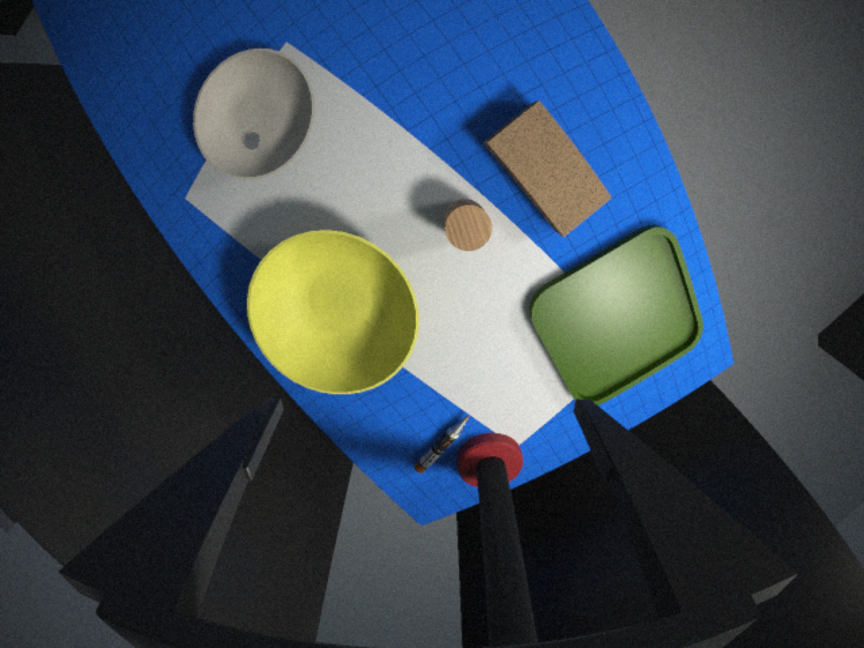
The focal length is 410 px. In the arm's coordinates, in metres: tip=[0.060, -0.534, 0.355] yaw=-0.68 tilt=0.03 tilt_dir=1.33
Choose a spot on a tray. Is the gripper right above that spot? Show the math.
Tray: at (618, 315)
Going straight down, the gripper lands at: (433, 211)
Error right in the picture ≈ 0.219 m
Error up in the picture ≈ -0.112 m
Picture right, in the arm's axes = (cos(yaw), sin(yaw)) = (cos(-0.68), sin(-0.68)) = (0.778, -0.629)
Picture up, in the arm's axes = (-sin(yaw), cos(yaw)) = (0.629, 0.778)
Move = error right · picture right + error up · picture up = 0.219 · (0.778, -0.629) + (-0.112) · (0.629, 0.778) = (0.100, -0.225) m
New position = tip + move = (0.060, -0.534) + (0.100, -0.225) = (0.160, -0.759) m
Distance to move = √(0.100² + (-0.225)²) = 0.246 m
Lined up (within 0.02 m)? 0.246 ≥ 0.02, so no
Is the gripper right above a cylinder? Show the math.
Cylinder: at (467, 224)
Going straight down, the gripper lands at: (433, 211)
Error right in the picture ≈ 0.031 m
Error up in the picture ≈ -0.005 m
Picture right, in the arm's axes = (cos(yaw), sin(yaw)) = (cos(-0.68), sin(-0.68)) = (0.778, -0.629)
Picture up, in the arm's axes = (-sin(yaw), cos(yaw)) = (0.629, 0.778)
Move = error right · picture right + error up · picture up = 0.031 · (0.778, -0.629) + (-0.005) · (0.629, 0.778) = (0.021, -0.023) m
New position = tip + move = (0.060, -0.534) + (0.021, -0.023) = (0.081, -0.557) m
Distance to move = √(0.021² + (-0.023)²) = 0.031 m
Lined up (within 0.02 m)? 0.031 ≥ 0.02, so no
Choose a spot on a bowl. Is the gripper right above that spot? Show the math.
Bowl: at (332, 312)
Going straight down, the gripper lands at: (433, 211)
Error right in the picture ≈ -0.112 m
Error up in the picture ≈ -0.111 m
Picture right, in the arm's axes = (cos(yaw), sin(yaw)) = (cos(-0.68), sin(-0.68)) = (0.778, -0.629)
Picture up, in the arm's axes = (-sin(yaw), cos(yaw)) = (0.629, 0.778)
Move = error right · picture right + error up · picture up = -0.112 · (0.778, -0.629) + (-0.111) · (0.629, 0.778) = (-0.157, -0.016) m
New position = tip + move = (0.060, -0.534) + (-0.157, -0.016) = (-0.097, -0.550) m
Distance to move = √((-0.157)² + (-0.016)²) = 0.158 m
Lined up (within 0.02 m)? 0.158 ≥ 0.02, so no
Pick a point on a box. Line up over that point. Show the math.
Box: at (548, 168)
Going straight down, the gripper lands at: (433, 211)
Error right in the picture ≈ 0.108 m
Error up in the picture ≈ 0.050 m
Picture right, in the arm's axes = (cos(yaw), sin(yaw)) = (cos(-0.68), sin(-0.68)) = (0.778, -0.629)
Picture up, in the arm's axes = (-sin(yaw), cos(yaw)) = (0.629, 0.778)
Move = error right · picture right + error up · picture up = 0.108 · (0.778, -0.629) + 0.050 · (0.629, 0.778) = (0.115, -0.029) m
New position = tip + move = (0.060, -0.534) + (0.115, -0.029) = (0.175, -0.563) m
Distance to move = √(0.115² + (-0.029)²) = 0.119 m
Lined up to begin with (within 0.02 m)? 0.119 ≥ 0.02, so no
